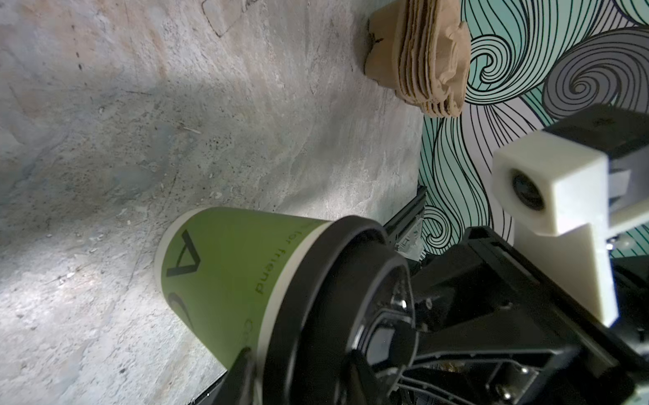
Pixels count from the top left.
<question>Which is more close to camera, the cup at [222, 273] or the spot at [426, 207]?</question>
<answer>the cup at [222, 273]</answer>
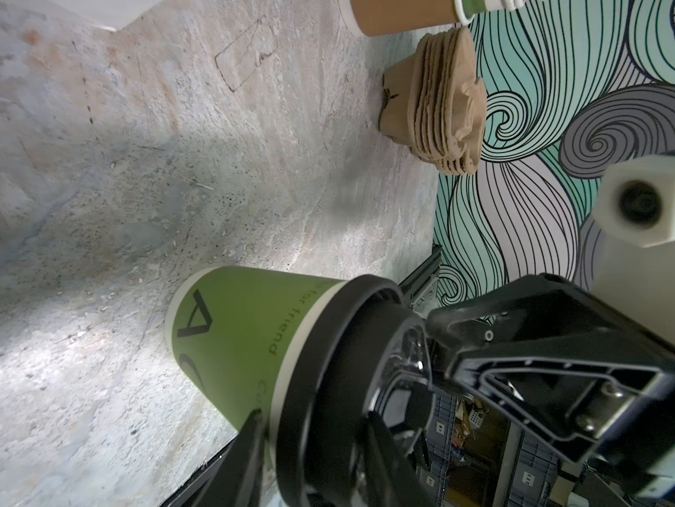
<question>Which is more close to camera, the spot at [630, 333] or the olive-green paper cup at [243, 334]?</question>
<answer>the olive-green paper cup at [243, 334]</answer>
